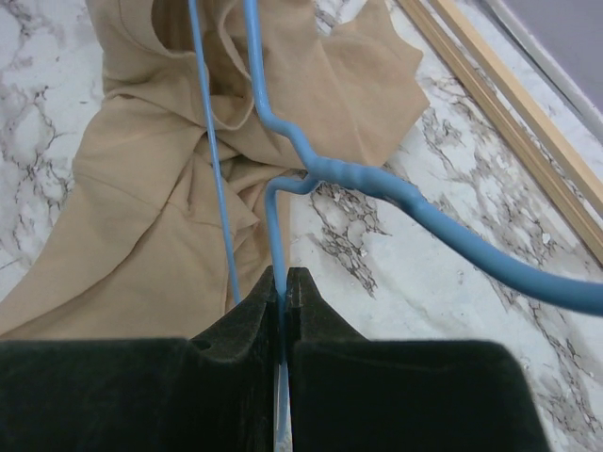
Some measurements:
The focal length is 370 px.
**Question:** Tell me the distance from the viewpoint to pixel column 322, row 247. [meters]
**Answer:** about 0.314 m

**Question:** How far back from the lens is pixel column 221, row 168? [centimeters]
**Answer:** about 29.3 cm

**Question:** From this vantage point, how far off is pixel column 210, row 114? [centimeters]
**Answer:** about 26.8 cm

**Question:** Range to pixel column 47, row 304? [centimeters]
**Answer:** about 25.3 cm

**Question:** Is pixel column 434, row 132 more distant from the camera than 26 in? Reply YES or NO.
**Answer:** NO

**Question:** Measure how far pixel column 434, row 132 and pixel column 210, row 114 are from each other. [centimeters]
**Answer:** about 22.9 cm

